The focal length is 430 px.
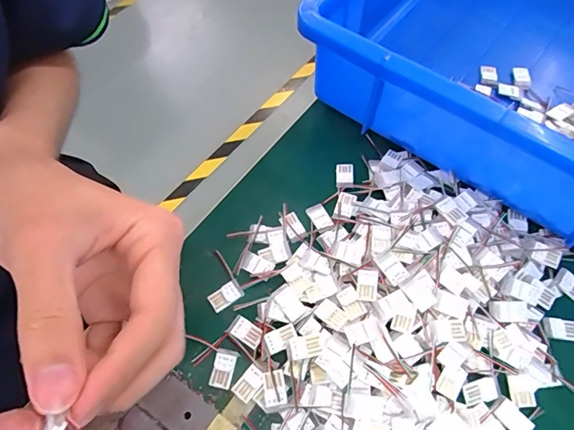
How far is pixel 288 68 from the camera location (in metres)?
1.93

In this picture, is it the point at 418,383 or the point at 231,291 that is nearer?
the point at 418,383

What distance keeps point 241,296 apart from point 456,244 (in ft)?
0.43

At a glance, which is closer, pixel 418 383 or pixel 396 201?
pixel 418 383

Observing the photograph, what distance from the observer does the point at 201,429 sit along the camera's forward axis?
8.43 inches

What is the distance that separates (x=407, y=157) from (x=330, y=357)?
0.15m

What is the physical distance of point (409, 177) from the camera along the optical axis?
0.947 ft

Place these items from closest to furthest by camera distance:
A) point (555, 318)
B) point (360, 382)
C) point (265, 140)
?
point (360, 382), point (555, 318), point (265, 140)

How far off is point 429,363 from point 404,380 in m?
0.02

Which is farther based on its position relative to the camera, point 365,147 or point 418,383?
point 365,147

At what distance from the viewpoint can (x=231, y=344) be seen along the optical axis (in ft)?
0.80

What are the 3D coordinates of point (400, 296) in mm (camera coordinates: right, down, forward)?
(64, 46, 243)

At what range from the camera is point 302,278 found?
0.26 m

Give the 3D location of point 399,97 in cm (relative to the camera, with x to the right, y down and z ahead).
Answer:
(6.8, -7.2, 26.1)

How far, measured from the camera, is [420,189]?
28.3cm

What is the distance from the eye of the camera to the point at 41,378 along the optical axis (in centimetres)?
14.5

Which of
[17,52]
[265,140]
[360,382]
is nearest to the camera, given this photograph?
[360,382]

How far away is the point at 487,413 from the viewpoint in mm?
226

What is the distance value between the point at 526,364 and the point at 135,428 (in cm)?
20.8

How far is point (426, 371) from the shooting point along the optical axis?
0.752 ft

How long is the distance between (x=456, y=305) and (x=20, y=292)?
0.21 metres

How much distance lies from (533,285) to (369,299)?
9.8 cm

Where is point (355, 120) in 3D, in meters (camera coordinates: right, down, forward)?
(0.050, -0.070, 0.318)
